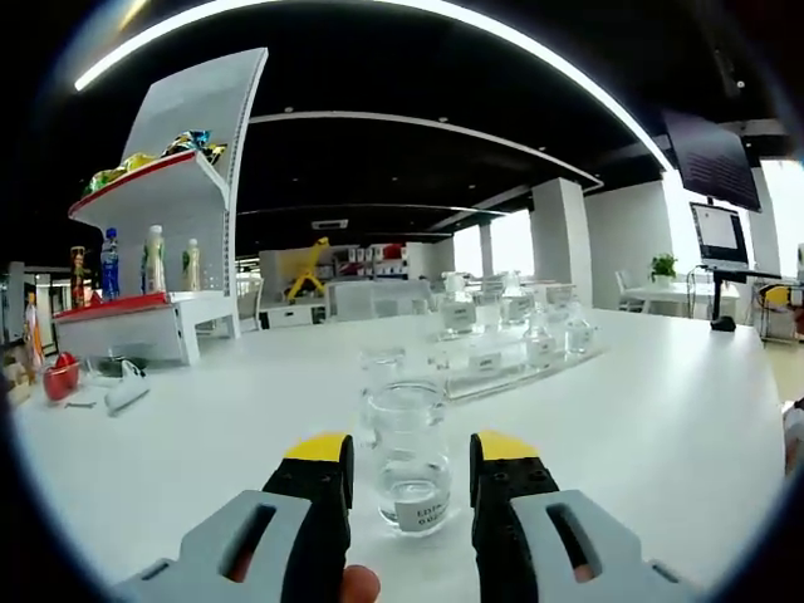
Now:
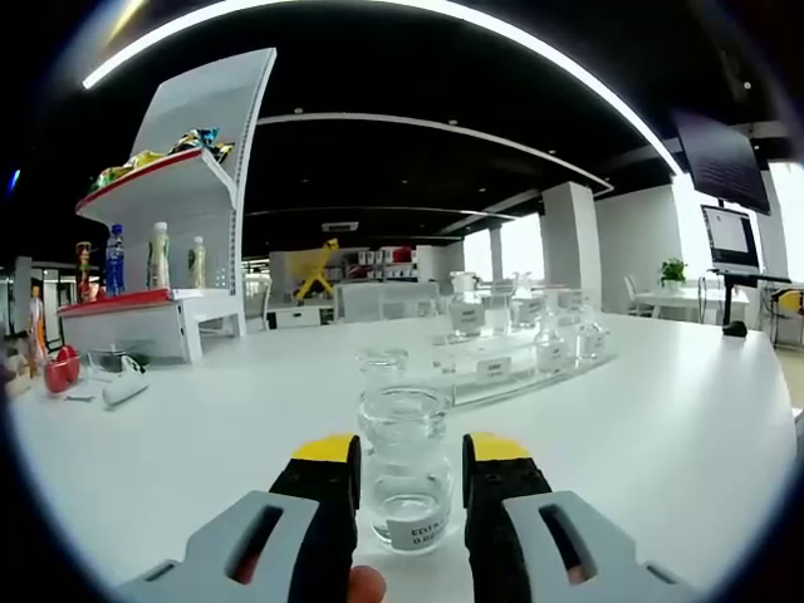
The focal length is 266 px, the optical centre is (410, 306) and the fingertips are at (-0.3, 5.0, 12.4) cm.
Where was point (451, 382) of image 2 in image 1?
[445, 377]
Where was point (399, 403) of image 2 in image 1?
[403, 396]
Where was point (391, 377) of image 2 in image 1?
[392, 374]
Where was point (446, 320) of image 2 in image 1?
[438, 318]
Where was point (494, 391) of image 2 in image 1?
[486, 385]
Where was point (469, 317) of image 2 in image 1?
[460, 315]
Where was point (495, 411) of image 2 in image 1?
[489, 404]
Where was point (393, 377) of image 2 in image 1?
[394, 374]
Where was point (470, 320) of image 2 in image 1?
[462, 318]
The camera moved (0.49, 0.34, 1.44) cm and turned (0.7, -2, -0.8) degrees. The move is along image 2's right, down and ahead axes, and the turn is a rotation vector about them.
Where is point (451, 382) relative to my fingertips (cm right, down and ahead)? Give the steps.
Same point in image 1: (445, 377)
Lens distortion: small
With the camera's turn undone = (445, 377) rotated by (-0.7, 2, 0.8) degrees = (454, 381)
Parallax in x = 454 − 451 = 3 px, too small to triangulate
Depth by eye ≈ 29.6 cm
Right of the camera ≈ 4.7 cm
Down from the camera ≈ 8.8 cm
Offset = (right, down, depth) − fingertips = (4.7, 8.8, 29.6) − (-0.3, 5.0, 12.4) = (5.0, 3.8, 17.2) cm
If I closed now, would that point be between the fingertips? no
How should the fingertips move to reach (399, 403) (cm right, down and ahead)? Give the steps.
Same point in image 1: (403, 396)
Lens distortion: small
With the camera's turn undone = (403, 396) rotated by (-0.7, 2, 0.8) degrees = (411, 400)
Parallax in x = 411 − 399 = 12 px
Pixels from centre = 411 − 410 = 1 px
Depth = (focal length × move right − pixels from centre × move ahead) ÷ parallax = (266 × 0.49 − 1 × 1.44) ÷ 12 = (130.34 − 1.44) ÷ 12 = 128.9 ÷ 12 = 10.7 cm
Right of the camera ≈ -0.5 cm
Down from the camera ≈ 4.1 cm
Offset = (right, down, depth) − fingertips = (-0.5, 4.1, 10.7) − (-0.3, 5.0, 12.4) = (-0.2, -0.9, -1.7) cm
If I closed now, would that point be between the fingertips? yes
